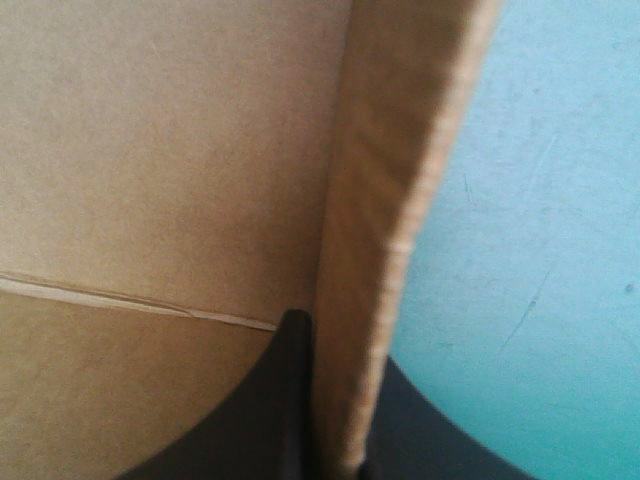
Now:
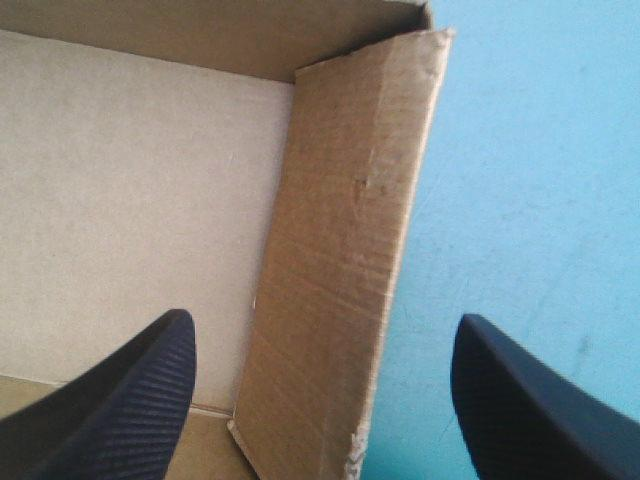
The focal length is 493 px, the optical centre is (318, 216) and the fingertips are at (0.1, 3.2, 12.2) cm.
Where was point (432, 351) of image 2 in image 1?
[499, 235]
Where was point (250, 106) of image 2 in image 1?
out of view
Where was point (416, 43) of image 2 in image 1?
out of view
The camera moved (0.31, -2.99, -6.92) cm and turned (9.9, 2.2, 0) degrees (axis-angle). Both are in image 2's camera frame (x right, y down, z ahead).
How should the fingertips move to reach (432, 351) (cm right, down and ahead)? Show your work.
Same point in image 1: (499, 235)
Lens distortion: small
With the camera's turn undone = (499, 235) rotated by (-9.9, -2.2, 0) degrees = (481, 321)
Shift in x = 481 − 432 = 49 px
Pixels from centre = 481 − 318 = 163 px
Depth = (focal length × move right − pixels from centre × move ahead) / shift = (493 × 0.31 − 163 × (-6.92)) / 49 = (152.83 − (-1127.96)) / 49 = 1280.79 / 49 = 26.1 cm
Right of the camera = (x − centre x) × depth / focal length = (432 − 318) × 26.1 / 493 = 6.0 cm
Down from the camera = (y − centre y) × depth / focal length = (351 − 216) × 26.1 / 493 = 7.1 cm
From the fingertips = (right, down, depth) − fingertips = (6.0, 7.1, 26.1) − (0.1, 3.2, 12.2) = (5.9, 3.9, 13.9) cm
Between the fingers? no
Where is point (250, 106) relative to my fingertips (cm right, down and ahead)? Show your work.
Same point in image 1: out of view, so can't triangulate
Estimated depth ≈ 25.0 cm
Right of the camera = (x − centre x) × depth / focal length = (250 − 318) × 25.0 / 493 = -3.4 cm
Down from the camera = (y − centre y) × depth / focal length = (106 − 216) × 25.0 / 493 = -5.6 cm
From the fingertips = (right, down, depth) − fingertips = (-3.4, -5.6, 25.0) − (0.1, 3.2, 12.2) = (-3.5, -8.8, 12.8) cm
Between the fingers? no
